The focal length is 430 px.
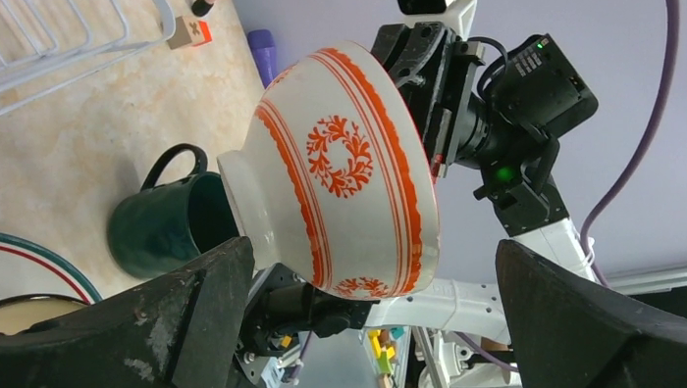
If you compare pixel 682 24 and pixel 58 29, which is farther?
pixel 682 24

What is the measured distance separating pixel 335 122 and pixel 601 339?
0.097m

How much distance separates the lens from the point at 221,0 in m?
0.651

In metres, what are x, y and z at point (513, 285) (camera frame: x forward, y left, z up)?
(0.126, -0.052, -0.028)

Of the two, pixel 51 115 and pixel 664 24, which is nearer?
pixel 51 115

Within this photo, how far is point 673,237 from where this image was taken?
0.718 metres

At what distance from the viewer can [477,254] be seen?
838 mm

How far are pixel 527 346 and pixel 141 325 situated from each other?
96mm

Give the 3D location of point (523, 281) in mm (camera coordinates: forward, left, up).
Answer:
(117, -51, -25)

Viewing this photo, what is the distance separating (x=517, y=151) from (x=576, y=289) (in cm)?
26.3

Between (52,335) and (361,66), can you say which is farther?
(361,66)

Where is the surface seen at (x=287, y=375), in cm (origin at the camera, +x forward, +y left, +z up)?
(58.1, 7.6, -24.8)

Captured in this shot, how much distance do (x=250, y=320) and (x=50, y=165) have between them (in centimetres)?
27.5

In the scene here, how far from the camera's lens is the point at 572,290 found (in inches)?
3.64

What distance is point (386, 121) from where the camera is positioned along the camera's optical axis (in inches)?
5.44

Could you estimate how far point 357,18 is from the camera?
70.0 cm

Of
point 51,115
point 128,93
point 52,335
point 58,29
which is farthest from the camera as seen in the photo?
point 128,93

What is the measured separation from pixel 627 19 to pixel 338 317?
1.969 ft

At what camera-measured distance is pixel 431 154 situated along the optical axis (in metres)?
0.265

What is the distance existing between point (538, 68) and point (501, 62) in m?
0.031

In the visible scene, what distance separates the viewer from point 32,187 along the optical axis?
32.1cm

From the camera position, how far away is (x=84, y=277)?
0.316 m

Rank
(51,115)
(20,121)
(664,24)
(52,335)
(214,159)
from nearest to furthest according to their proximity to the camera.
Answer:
1. (52,335)
2. (20,121)
3. (51,115)
4. (214,159)
5. (664,24)
